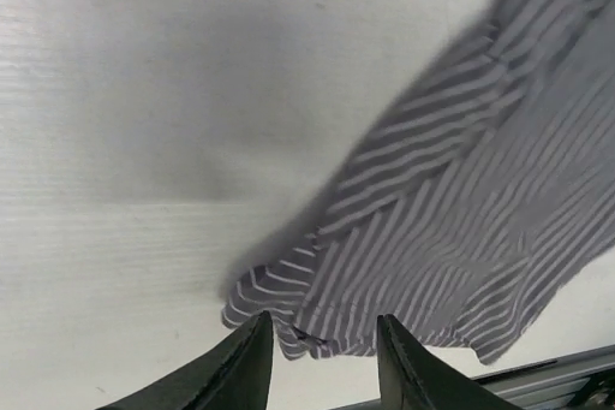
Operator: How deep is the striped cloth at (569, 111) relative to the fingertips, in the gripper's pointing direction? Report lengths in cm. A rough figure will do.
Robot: 10 centimetres
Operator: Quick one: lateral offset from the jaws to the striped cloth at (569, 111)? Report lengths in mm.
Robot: right by 101 millimetres
